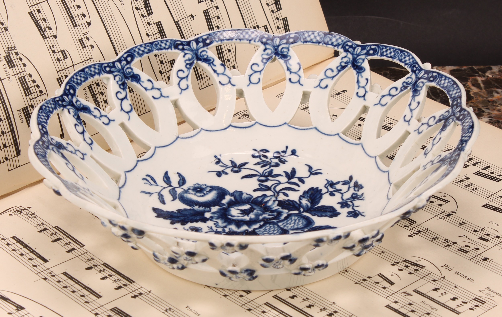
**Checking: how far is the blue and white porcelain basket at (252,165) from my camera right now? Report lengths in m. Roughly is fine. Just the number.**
0.40

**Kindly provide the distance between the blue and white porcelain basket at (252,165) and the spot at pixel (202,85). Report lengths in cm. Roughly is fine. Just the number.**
8

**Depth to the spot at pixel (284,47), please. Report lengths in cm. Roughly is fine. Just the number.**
43

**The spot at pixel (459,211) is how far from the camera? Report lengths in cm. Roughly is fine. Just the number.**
39

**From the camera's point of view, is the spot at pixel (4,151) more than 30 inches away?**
no

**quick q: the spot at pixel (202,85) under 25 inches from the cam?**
yes

